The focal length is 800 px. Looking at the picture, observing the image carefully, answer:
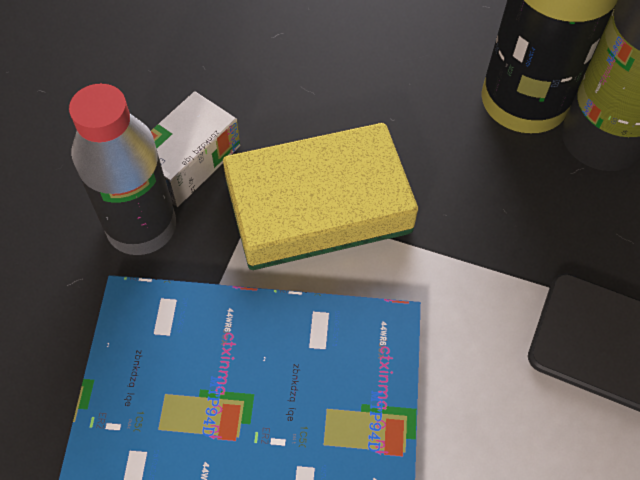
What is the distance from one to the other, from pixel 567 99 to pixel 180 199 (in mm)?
276

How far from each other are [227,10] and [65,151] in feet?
0.573

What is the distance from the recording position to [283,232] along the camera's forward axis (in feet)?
1.658

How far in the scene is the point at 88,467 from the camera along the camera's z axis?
1.478 feet

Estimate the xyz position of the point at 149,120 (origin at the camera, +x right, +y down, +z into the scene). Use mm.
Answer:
(-124, -87, 586)

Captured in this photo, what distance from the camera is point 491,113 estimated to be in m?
0.589

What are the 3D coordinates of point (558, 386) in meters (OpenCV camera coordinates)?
(0.145, 0.089, 0.489)

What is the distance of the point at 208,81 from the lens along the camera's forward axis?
1.984 ft

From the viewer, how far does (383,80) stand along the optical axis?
1.991ft

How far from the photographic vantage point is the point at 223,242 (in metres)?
0.538

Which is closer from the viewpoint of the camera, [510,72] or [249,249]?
[249,249]

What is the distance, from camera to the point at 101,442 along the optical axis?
0.457 metres

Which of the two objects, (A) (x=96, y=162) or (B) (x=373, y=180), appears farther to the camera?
(B) (x=373, y=180)

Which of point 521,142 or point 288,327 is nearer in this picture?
point 288,327

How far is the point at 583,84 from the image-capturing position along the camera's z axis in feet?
1.764

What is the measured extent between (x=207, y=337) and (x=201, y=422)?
53 millimetres

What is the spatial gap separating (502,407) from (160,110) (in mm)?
318

